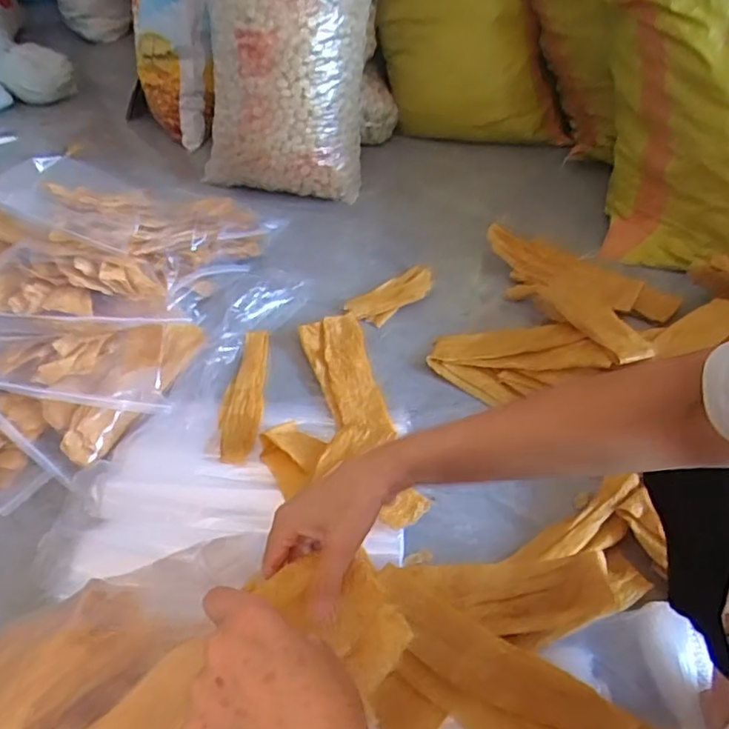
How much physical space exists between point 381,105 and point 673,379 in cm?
143.3

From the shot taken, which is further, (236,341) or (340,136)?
(340,136)

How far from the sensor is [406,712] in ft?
2.207

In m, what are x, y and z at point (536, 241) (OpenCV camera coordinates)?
(0.376, -0.269, 1.293)

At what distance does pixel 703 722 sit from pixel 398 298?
812 millimetres

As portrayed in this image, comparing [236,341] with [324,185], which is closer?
[236,341]

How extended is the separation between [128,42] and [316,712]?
105.70 inches

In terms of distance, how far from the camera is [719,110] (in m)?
1.102

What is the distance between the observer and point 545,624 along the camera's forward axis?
0.709 metres

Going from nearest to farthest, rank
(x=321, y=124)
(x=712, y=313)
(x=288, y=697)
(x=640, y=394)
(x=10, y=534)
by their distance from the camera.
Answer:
(x=288, y=697)
(x=640, y=394)
(x=10, y=534)
(x=712, y=313)
(x=321, y=124)

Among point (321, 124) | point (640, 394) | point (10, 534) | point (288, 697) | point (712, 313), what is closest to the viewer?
point (288, 697)

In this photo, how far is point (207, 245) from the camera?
121.2 cm

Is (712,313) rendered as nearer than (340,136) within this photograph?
Yes

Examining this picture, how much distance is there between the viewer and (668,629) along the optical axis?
26.98 inches

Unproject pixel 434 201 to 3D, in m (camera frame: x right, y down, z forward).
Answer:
(0.168, -0.390, 1.422)

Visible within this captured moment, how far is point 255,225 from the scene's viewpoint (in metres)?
1.413

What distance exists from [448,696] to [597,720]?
0.503 feet

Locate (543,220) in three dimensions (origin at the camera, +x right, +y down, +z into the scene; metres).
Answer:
(0.408, -0.328, 1.350)

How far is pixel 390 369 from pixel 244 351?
0.919 ft

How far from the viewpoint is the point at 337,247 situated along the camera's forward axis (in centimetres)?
135.3

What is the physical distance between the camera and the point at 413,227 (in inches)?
54.74

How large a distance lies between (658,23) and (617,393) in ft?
3.269

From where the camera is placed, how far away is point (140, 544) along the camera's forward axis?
0.833 m
